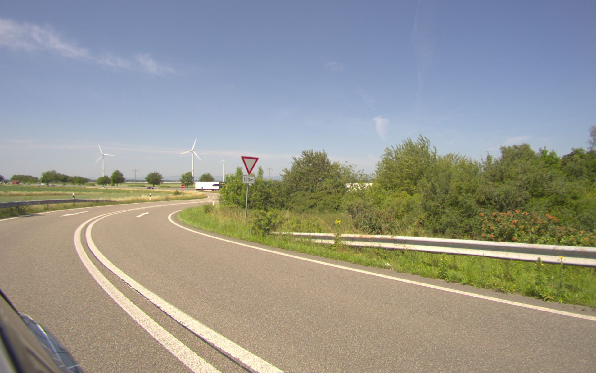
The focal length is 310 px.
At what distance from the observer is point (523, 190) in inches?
624

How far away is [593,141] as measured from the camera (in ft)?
176

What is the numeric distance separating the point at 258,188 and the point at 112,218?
16.3m

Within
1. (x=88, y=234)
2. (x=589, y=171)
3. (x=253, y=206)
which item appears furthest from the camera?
(x=589, y=171)

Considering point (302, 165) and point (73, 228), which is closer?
point (73, 228)

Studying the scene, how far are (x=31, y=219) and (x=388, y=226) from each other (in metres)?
18.5

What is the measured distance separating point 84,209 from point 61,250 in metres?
22.5

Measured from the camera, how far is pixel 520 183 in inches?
577

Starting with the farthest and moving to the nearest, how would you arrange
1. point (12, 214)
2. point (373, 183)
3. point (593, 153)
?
point (593, 153) > point (373, 183) > point (12, 214)

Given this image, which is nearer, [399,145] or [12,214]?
[12,214]

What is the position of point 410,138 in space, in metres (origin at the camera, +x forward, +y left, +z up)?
(38.60, -14.56, 5.70)

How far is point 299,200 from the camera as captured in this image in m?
37.6

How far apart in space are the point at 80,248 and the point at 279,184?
3295 cm

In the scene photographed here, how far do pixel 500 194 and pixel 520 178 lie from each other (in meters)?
1.62

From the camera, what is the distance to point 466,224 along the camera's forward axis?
14.8 m

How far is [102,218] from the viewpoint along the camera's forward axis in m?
19.1

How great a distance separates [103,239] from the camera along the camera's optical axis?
10.4 meters

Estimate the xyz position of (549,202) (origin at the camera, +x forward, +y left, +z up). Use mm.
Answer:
(14415, -11906, -769)

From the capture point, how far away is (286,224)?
10.9 metres

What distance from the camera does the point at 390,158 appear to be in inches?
1448

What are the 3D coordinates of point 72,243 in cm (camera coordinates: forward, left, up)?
(935, 666, -169)

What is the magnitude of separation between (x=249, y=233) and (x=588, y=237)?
9423mm

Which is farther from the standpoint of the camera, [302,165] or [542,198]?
[302,165]
